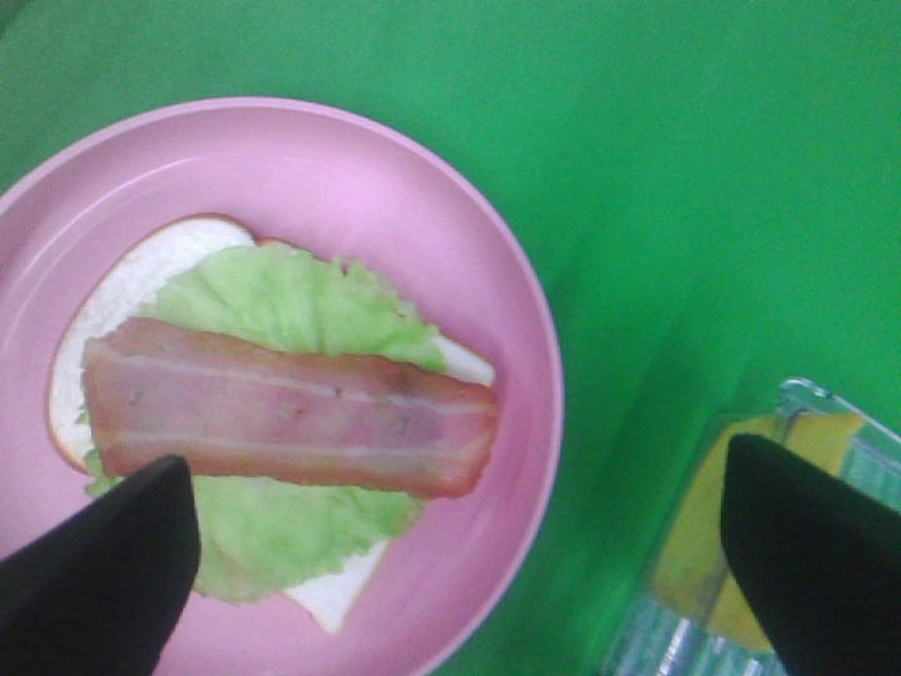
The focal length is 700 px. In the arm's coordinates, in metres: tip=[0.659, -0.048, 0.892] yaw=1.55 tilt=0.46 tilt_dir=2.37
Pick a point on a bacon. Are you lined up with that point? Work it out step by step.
Bacon: at (245, 409)
Going straight down, the gripper lands at: (323, 392)
Offset right in the picture ~ -0.025 m
Offset up in the picture ~ -0.005 m
Picture right, in the arm's axes = (cos(yaw), sin(yaw)) = (cos(1.55), sin(1.55)) = (0.021, 1.000)
Picture up, in the arm's axes = (-sin(yaw), cos(yaw)) = (-1.000, 0.021)
Move = offset right * picture right + offset up * picture up = -0.025 * (0.021, 1.000) + (-0.005) * (-1.000, 0.021) = (0.004, -0.025) m
New position = tip + move = (0.659, -0.048) + (0.004, -0.025) = (0.663, -0.073) m
Length of the move = sqrt(0.004**2 + (-0.025)**2) = 0.025 m
Lined up (within 0.02 m)? 0.025 >= 0.02, so no
